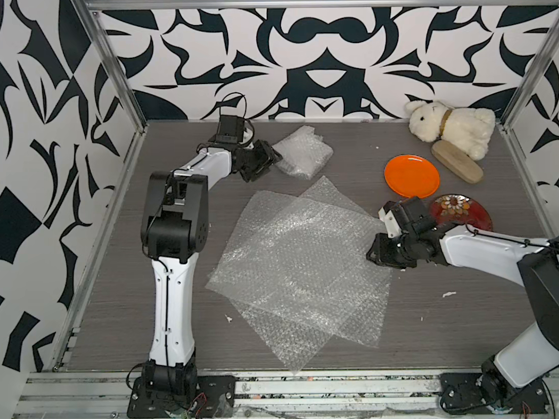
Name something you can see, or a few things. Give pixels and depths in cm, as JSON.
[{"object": "orange bubble wrapped plate", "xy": [412, 176], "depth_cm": 108.8}, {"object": "red floral dinner plate", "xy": [450, 207], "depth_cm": 103.0}, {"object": "white plush bunny toy", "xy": [469, 129], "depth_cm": 109.3}, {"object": "tan wooden brush", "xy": [458, 162], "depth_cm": 109.2}]
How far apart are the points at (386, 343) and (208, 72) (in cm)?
85.3
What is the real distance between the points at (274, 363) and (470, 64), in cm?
93.7
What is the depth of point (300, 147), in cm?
111.7
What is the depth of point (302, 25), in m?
1.03
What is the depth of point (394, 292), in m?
0.89
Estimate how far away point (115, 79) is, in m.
1.10
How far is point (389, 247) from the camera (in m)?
0.84
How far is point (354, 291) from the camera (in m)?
0.88
